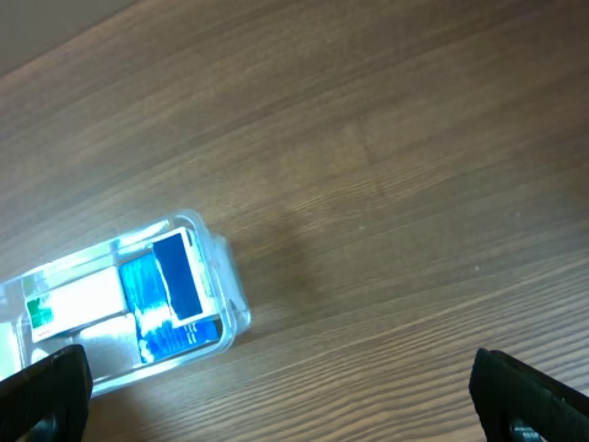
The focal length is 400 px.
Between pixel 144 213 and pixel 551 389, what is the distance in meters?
0.469

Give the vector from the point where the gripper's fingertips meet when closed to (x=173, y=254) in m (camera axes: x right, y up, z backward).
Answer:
(-0.104, 0.005, -0.249)

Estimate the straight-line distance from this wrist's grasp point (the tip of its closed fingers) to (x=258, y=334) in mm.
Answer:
347

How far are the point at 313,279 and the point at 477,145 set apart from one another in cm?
22.2

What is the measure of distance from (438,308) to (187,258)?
24.9 cm

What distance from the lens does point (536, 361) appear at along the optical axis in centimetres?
37.3

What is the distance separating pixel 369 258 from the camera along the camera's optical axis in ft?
1.372

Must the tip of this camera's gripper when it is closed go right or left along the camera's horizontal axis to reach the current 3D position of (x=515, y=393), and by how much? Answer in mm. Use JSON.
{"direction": "right", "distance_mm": 45}

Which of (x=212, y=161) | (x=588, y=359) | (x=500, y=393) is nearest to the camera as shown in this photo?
(x=500, y=393)

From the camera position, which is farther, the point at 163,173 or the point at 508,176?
the point at 163,173

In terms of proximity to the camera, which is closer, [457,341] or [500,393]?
[500,393]

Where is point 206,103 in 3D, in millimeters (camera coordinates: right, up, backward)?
(-108, 144, -486)

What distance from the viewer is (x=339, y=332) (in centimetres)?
41.2

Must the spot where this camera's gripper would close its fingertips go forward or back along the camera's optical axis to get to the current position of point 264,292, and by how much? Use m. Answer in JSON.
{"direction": "forward", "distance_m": 0.340}

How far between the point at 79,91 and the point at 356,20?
0.372 metres

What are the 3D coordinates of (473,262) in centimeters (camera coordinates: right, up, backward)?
(17.8, -4.1, -39.8)

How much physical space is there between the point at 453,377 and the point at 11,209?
57.0 cm

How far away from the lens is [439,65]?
43.6cm

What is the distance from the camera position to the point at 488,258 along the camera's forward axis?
0.396m

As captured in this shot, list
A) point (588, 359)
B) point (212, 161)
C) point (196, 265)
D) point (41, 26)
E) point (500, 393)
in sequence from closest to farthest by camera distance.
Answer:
1. point (500, 393)
2. point (196, 265)
3. point (588, 359)
4. point (212, 161)
5. point (41, 26)

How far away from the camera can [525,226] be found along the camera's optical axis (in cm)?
39.4

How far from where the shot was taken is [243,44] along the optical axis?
488 mm

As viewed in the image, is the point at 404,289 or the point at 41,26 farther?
the point at 41,26

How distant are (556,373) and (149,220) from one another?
0.454 metres

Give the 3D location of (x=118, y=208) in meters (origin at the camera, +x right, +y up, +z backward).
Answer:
(-0.217, 0.016, -0.487)

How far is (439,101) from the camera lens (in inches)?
16.92

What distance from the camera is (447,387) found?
1.263 feet
